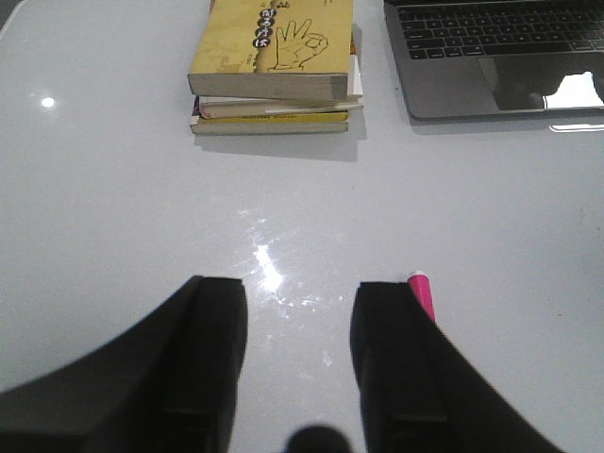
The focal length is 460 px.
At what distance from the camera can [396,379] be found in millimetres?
83

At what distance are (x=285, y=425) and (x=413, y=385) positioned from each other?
24.2cm

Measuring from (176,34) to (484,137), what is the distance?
14.79 inches

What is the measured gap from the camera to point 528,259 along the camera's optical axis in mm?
361

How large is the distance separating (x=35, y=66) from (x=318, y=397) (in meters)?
0.48

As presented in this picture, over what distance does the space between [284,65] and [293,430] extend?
29.1 centimetres

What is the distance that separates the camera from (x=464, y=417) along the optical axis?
73 millimetres

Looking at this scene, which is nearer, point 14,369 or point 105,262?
point 14,369

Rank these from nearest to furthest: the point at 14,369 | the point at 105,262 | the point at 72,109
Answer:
1. the point at 14,369
2. the point at 105,262
3. the point at 72,109

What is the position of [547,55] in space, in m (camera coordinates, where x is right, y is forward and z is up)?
(0.262, 0.499, 0.161)

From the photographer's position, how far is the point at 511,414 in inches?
2.89

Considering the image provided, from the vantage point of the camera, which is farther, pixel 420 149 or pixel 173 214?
pixel 420 149

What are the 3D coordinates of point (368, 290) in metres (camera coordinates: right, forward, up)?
(0.016, 0.113, -0.021)

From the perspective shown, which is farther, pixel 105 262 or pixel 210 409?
pixel 105 262

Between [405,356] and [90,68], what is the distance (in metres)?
0.54

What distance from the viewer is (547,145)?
1.420 feet

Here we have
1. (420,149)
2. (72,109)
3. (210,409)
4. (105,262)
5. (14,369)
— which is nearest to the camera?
(210,409)

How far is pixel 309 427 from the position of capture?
294mm

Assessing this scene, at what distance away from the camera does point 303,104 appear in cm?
44.1

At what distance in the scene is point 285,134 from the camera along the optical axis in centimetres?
45.5

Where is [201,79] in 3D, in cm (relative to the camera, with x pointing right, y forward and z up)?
(-9.1, 41.9, 11.3)

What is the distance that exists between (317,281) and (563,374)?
176mm

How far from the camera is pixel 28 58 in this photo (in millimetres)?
544
